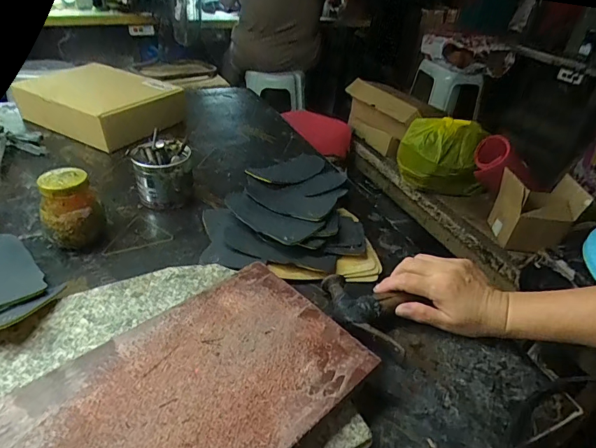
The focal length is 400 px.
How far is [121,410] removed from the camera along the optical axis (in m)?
0.313

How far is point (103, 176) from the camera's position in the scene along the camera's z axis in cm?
68.8

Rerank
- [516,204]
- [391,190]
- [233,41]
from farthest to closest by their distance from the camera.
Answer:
[233,41]
[391,190]
[516,204]

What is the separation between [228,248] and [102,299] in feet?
0.518

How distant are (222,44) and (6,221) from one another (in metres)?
1.737

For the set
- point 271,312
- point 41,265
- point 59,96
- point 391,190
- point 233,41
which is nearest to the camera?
point 271,312

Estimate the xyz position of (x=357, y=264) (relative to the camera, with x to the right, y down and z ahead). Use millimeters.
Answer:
(77, 53, 513)

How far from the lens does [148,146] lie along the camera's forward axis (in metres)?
0.613

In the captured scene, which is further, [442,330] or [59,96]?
[59,96]

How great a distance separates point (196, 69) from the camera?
1971 millimetres

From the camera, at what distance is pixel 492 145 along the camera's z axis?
1.092m

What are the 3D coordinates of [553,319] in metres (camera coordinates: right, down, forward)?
(0.251, 0.094, 0.393)

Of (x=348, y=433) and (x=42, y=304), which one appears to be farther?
(x=42, y=304)

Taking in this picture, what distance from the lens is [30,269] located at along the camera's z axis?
46.8 cm

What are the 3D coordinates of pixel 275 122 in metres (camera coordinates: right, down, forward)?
(-0.050, -0.229, 0.906)

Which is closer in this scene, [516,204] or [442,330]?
[442,330]

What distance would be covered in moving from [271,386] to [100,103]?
676mm

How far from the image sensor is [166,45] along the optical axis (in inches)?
75.89

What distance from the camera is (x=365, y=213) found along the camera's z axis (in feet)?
2.035

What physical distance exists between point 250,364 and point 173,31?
1.861 metres

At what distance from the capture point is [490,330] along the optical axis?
0.422 m

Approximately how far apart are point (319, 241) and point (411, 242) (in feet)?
0.475

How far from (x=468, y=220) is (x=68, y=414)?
102.4 cm
